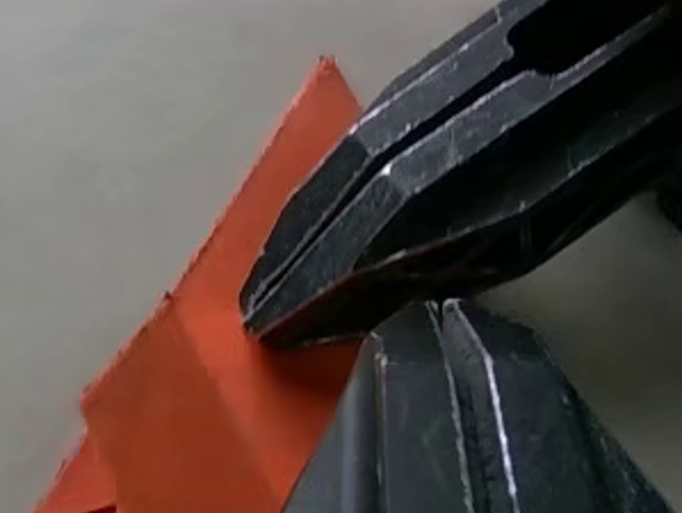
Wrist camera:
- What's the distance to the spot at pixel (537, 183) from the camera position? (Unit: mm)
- 113 mm.
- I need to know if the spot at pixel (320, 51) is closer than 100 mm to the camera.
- No.
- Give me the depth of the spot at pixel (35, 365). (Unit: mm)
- 122 mm.
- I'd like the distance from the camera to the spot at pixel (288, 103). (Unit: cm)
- 15.7 cm.
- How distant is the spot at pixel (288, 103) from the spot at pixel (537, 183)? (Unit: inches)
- 2.3 in.
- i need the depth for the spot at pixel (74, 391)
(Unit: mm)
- 122 mm.
